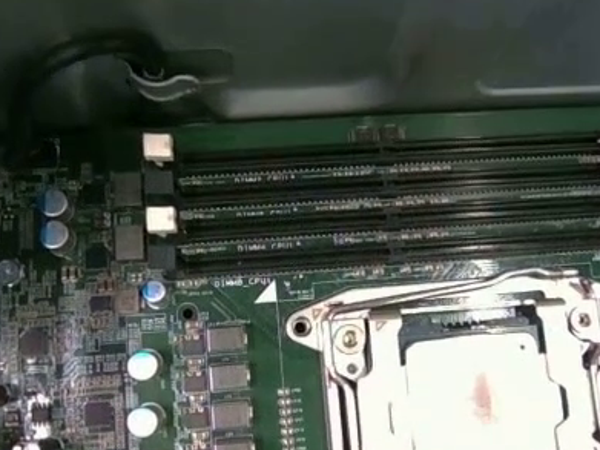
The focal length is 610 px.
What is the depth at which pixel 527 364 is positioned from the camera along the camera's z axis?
0.17 meters

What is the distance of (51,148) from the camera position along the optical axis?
0.18m

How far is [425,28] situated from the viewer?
15.3 cm

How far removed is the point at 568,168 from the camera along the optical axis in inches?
7.29

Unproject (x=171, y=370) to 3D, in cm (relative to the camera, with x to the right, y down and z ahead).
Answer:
(-3.6, 4.1, 16.8)

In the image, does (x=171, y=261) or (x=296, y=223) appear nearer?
(x=171, y=261)

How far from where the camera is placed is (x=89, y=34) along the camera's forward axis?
143 mm

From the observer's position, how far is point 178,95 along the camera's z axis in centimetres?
17.1

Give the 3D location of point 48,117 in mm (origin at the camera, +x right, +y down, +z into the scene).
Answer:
(-71, -30, 176)

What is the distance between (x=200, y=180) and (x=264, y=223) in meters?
0.02

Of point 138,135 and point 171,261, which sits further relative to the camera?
point 138,135

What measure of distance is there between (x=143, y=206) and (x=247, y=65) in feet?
0.16

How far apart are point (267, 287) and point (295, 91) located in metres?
0.06

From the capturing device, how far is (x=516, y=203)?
0.602ft

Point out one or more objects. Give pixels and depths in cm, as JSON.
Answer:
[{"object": "cpu cover", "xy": [347, 352], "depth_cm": 16.7}]

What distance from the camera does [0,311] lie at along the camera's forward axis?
17.0 cm
